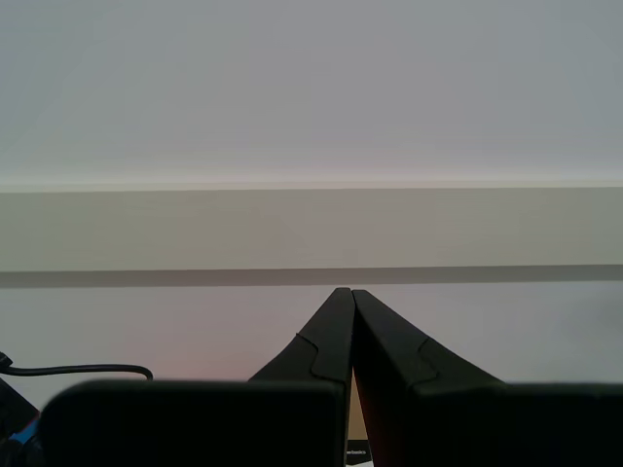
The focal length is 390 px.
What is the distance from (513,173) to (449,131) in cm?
4.6

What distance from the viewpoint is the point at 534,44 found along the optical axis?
0.697ft

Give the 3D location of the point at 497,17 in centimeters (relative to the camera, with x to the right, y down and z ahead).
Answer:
(10.3, -11.9, 21.0)

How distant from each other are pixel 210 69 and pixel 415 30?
0.12 meters

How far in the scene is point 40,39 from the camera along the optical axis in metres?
0.23

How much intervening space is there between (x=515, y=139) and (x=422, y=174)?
0.06 meters

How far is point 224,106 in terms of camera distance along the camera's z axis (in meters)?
0.23

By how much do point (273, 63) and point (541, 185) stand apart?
173 mm

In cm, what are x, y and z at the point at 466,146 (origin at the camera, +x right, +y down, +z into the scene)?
(9.2, -5.1, 22.5)

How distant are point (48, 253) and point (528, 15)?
0.32 meters

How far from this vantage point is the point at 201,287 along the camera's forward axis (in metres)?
0.25

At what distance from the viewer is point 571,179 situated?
224mm

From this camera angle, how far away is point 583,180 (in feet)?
0.73

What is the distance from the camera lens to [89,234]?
242 mm

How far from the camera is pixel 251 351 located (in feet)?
0.83

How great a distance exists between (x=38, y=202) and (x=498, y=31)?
0.965 feet

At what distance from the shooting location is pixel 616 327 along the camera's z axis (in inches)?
9.43

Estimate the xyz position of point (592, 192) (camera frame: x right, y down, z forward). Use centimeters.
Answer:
(16.6, -2.4, 22.4)
